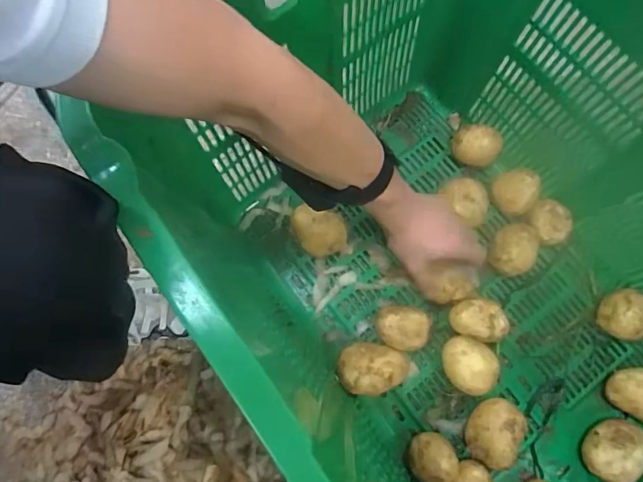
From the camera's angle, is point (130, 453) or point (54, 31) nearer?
point (54, 31)

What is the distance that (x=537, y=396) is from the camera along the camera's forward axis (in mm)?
560

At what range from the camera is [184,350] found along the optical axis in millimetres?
602

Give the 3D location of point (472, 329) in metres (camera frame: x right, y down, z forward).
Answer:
(0.189, 0.111, 0.529)

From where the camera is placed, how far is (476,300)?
0.54m

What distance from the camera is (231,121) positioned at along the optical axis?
0.973 feet

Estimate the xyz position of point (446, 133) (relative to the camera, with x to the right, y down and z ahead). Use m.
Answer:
(0.193, -0.166, 0.654)

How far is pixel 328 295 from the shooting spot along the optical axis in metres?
0.60

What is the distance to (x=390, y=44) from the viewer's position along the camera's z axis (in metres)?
0.55

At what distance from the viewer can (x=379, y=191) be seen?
15.58 inches

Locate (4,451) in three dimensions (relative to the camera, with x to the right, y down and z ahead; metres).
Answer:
(-0.428, 0.285, 0.569)

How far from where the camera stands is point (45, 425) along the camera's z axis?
581mm

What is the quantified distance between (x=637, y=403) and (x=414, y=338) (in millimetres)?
271

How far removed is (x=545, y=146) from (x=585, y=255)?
163mm

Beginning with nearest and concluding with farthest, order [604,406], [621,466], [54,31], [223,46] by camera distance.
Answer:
1. [54,31]
2. [223,46]
3. [621,466]
4. [604,406]

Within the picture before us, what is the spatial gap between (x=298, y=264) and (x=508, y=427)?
33.5 cm

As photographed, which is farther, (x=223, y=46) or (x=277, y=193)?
(x=277, y=193)

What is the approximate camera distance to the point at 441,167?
65.0 centimetres

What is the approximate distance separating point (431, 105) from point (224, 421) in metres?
0.55

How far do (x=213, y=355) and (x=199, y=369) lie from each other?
362 millimetres

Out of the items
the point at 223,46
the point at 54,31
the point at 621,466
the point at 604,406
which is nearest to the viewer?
the point at 54,31

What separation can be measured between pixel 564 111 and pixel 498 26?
5.00 inches

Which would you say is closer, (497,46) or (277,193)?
(497,46)
